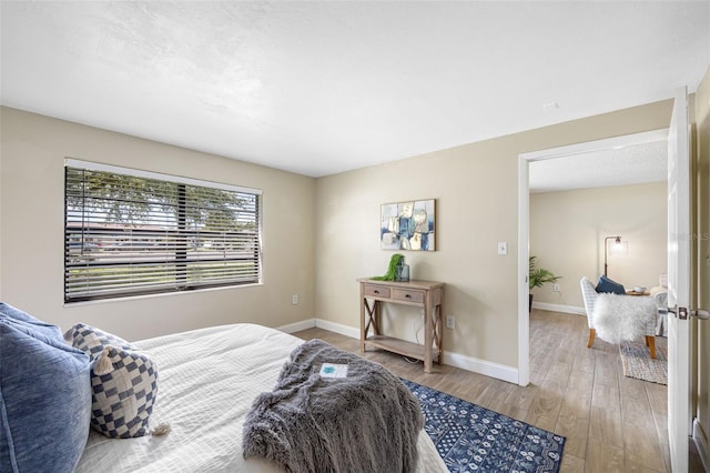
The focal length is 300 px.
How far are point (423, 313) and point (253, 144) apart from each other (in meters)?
2.57

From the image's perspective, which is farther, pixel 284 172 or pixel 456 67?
pixel 284 172

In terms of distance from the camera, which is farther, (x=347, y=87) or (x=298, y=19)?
(x=347, y=87)

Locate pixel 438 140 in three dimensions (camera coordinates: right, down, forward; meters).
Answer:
(0.84, -0.96, 2.96)

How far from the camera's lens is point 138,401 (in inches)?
41.1

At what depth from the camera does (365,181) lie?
392 cm

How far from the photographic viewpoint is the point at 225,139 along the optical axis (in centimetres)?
293

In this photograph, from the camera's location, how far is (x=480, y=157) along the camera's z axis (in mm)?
2938

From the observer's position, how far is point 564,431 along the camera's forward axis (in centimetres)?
201

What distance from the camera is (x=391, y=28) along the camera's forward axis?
57.1 inches

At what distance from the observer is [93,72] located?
180 cm

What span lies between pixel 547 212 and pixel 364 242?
4170 millimetres

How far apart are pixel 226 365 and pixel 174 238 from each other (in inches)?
83.6

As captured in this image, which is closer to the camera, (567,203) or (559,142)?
(559,142)

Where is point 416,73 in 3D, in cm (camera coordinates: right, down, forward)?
(38, -100, 182)

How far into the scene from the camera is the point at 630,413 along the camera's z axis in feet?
7.26

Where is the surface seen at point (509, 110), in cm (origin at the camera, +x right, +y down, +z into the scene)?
(119, -97, 229)

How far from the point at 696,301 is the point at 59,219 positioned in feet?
15.2

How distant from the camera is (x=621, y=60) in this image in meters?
1.68

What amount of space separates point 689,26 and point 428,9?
1268 mm

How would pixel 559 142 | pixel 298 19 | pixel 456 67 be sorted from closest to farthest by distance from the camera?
1. pixel 298 19
2. pixel 456 67
3. pixel 559 142

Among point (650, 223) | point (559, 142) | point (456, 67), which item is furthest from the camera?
point (650, 223)

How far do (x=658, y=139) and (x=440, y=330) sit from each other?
7.65 feet
